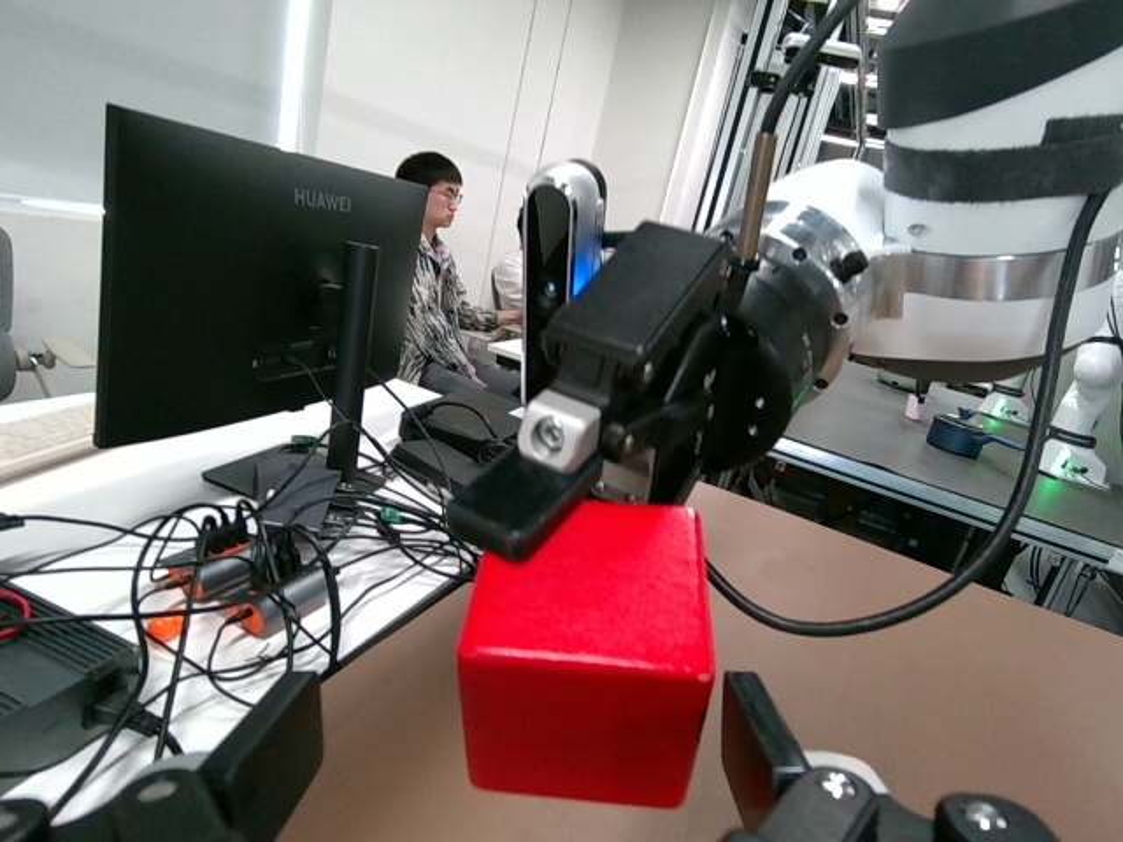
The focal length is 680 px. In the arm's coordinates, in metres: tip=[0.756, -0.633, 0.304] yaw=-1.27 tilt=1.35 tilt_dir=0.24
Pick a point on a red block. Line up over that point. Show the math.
Red block: at (590, 648)
Where the gripper would land: below the image
Gap right in the image ≈ 0.014 m
Gap up in the image ≈ 0.008 m
Image right, in the arm's axes = (cos(yaw), sin(yaw)) = (cos(-1.27), sin(-1.27)) = (0.296, -0.955)
Image up, in the arm's axes = (-sin(yaw), cos(yaw)) = (0.955, 0.296)
Move = gap right * image right + gap up * image up = 0.014 * (0.296, -0.955) + 0.008 * (0.955, 0.296) = (0.012, -0.011) m
New position = tip + move = (0.756, -0.633) + (0.012, -0.011) = (0.768, -0.644) m
Length of the move = sqrt(0.012^2 + (-0.011)^2) = 0.016 m
Lined up before the move (within 0.02 m)? 0.016 < 0.02, so yes
